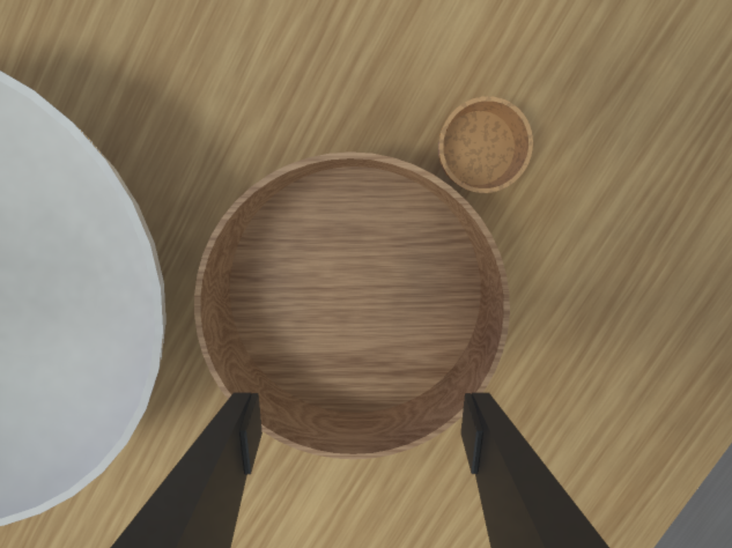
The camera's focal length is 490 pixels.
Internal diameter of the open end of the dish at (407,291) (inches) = 4.7
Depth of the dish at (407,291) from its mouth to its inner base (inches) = 1.4
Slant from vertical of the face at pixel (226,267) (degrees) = 3
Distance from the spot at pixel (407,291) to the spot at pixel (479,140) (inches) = 3.0
